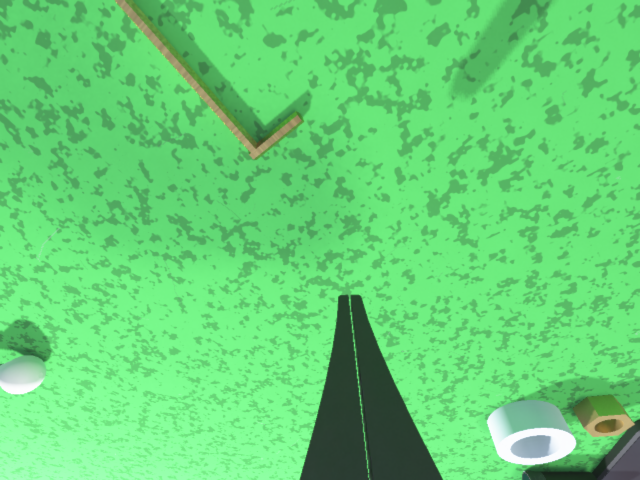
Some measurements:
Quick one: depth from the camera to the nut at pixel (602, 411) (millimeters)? 220 mm
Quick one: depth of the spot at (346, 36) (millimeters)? 123 mm
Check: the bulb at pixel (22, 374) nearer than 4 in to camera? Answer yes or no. no
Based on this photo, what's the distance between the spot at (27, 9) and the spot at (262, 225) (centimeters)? 11.7 cm
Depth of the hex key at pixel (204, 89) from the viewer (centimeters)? 13.2 cm
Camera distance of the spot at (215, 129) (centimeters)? 14.5 cm
